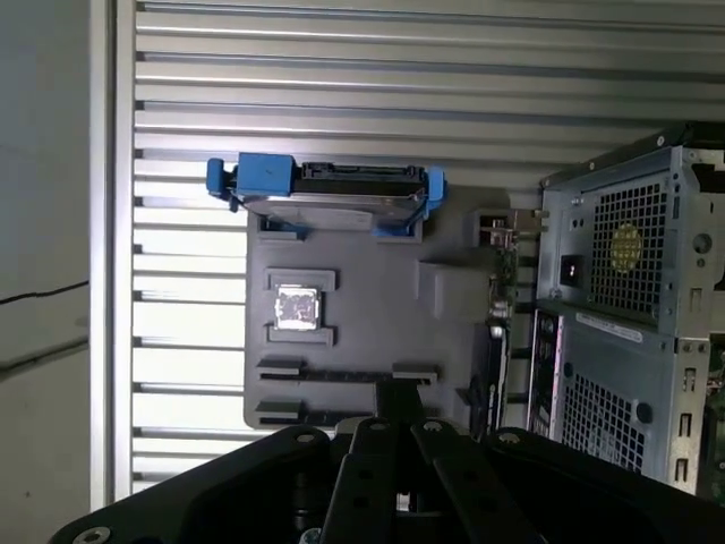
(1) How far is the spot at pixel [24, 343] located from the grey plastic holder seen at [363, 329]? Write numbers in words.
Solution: one hundred twenty-one centimetres
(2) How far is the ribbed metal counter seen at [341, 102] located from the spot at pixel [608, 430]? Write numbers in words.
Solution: thirty centimetres
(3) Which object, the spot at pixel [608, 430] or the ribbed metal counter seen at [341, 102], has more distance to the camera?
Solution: the ribbed metal counter seen at [341, 102]
